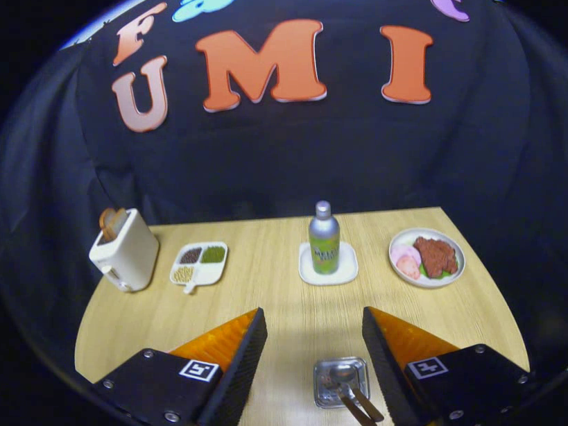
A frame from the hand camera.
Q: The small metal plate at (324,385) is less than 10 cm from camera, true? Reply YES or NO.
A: NO
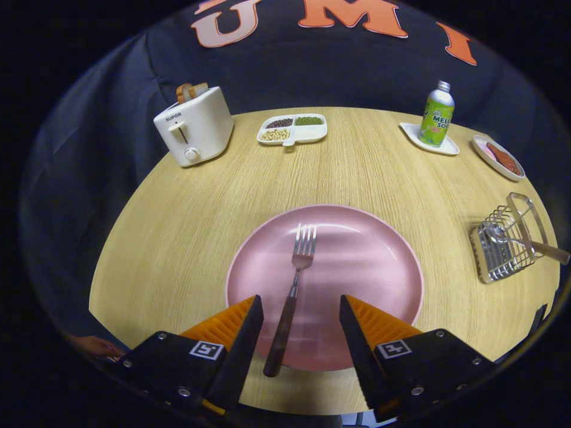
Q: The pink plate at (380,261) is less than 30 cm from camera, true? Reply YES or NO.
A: YES
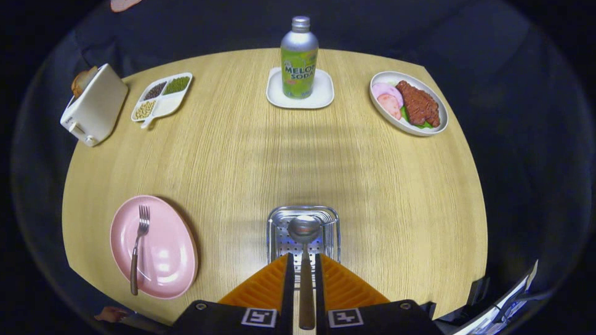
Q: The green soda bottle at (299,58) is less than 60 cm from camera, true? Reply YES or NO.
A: YES
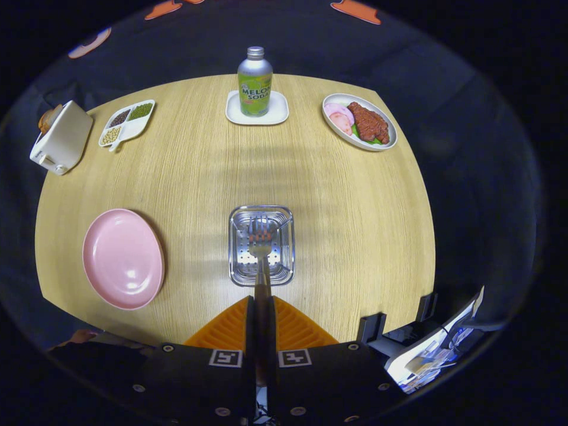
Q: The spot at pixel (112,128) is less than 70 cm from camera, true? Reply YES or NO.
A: YES
